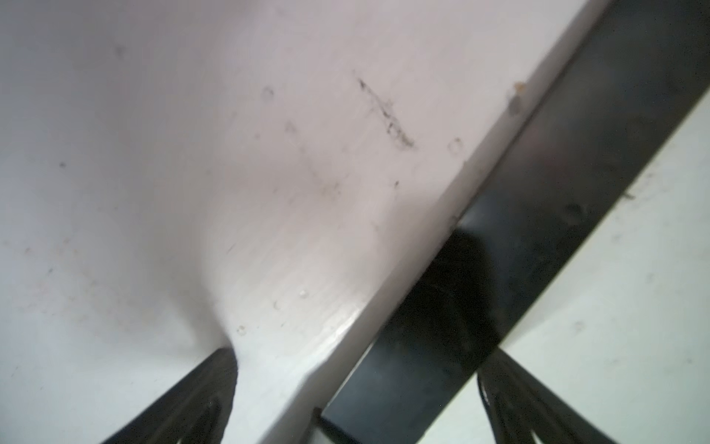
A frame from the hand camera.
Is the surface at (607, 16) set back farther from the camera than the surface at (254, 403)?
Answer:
no
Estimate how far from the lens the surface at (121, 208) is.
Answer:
Estimated at 71 mm.
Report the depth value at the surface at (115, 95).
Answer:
Around 62 mm.
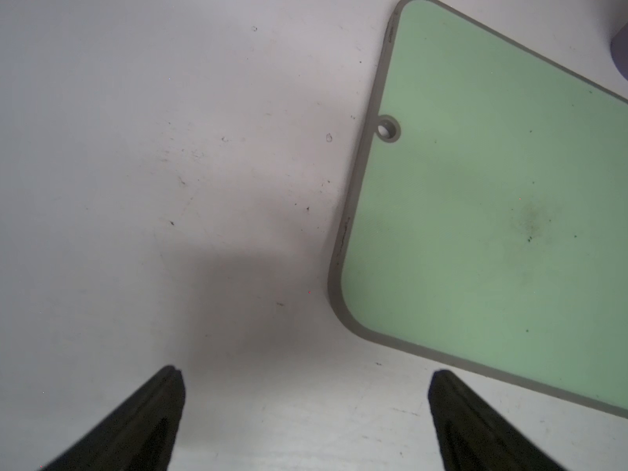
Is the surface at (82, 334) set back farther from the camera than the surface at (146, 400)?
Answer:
yes
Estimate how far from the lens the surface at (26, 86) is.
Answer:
Estimated at 133 mm.
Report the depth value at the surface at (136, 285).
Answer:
Around 128 mm.
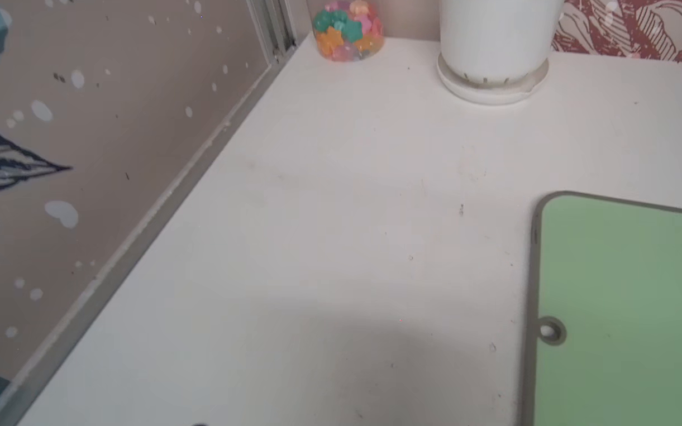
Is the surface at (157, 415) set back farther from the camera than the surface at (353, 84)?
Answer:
no
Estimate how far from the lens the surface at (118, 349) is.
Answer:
Estimated at 289 mm.
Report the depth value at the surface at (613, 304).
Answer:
Around 215 mm.
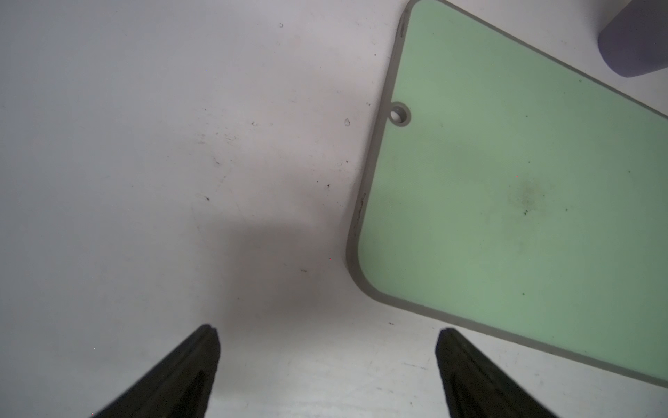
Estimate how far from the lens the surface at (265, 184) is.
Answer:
Estimated at 146 mm.
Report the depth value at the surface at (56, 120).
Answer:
Around 129 mm.
